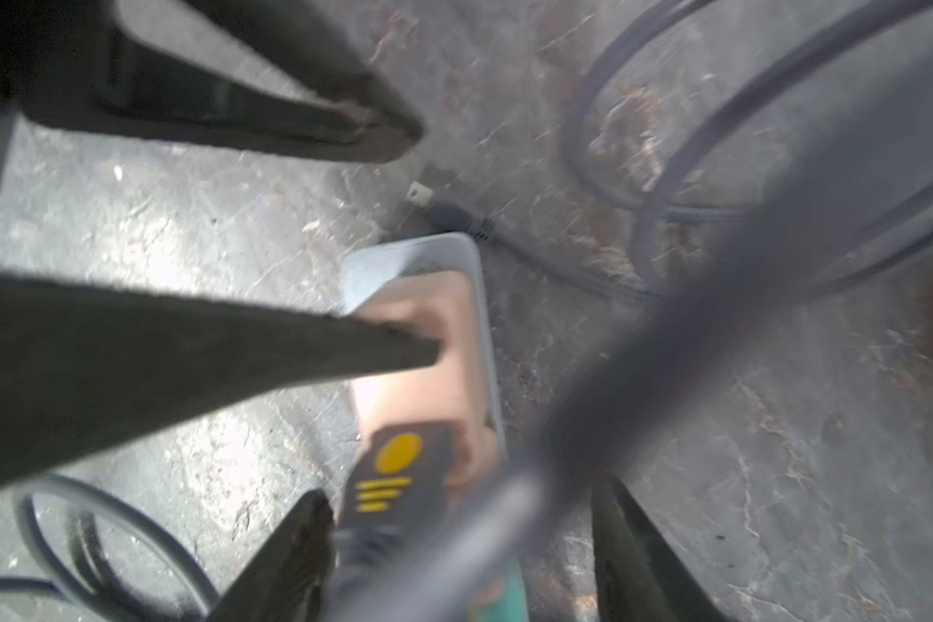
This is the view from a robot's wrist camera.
The yellow button at column 402, row 449 sits 0.020 meters from the gripper's fingertips.
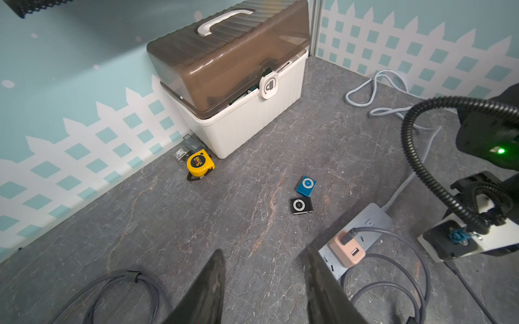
The grey power strip at column 372, row 217 sits 0.305 meters from the gripper's fingertips.
